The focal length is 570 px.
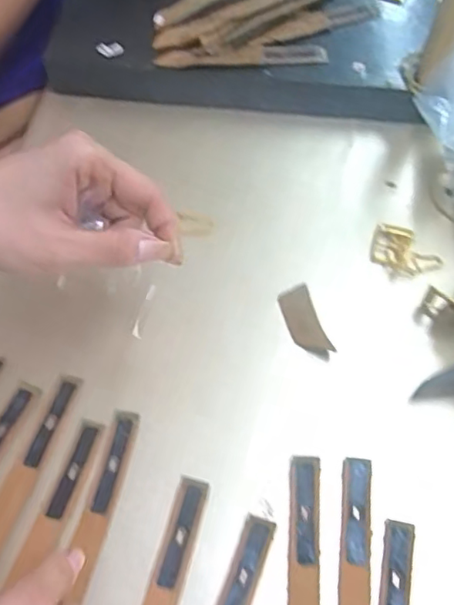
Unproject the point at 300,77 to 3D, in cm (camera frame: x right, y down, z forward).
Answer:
(5.4, -16.0, 45.6)

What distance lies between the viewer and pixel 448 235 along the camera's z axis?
399mm

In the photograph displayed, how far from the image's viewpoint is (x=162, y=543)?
0.277 metres

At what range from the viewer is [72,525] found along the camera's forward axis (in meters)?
0.282

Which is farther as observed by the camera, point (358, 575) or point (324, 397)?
point (324, 397)

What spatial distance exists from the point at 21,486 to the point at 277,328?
17.5cm

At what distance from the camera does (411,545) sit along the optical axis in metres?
0.278

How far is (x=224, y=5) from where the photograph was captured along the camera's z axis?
1.600ft

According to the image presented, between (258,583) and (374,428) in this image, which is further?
(374,428)

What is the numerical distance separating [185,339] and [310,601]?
0.167 metres

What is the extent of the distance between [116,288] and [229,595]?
189 millimetres

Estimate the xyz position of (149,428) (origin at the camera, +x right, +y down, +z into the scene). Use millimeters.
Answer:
(-44, 74, 314)

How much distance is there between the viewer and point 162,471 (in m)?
0.299

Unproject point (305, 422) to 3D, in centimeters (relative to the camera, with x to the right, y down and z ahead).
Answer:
(4.4, 7.1, 31.9)

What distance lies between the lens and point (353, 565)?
0.273 m

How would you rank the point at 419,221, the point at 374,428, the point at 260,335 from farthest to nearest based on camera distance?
the point at 419,221 > the point at 260,335 > the point at 374,428

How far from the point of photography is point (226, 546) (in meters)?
0.277

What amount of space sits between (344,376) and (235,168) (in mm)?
177

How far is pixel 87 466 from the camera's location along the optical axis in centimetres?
30.1

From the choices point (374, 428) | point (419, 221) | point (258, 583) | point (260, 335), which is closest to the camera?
point (258, 583)

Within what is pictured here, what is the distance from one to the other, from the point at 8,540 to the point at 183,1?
42.0 centimetres

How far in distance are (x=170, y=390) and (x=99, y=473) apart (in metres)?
0.064

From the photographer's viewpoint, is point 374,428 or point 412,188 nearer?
point 374,428
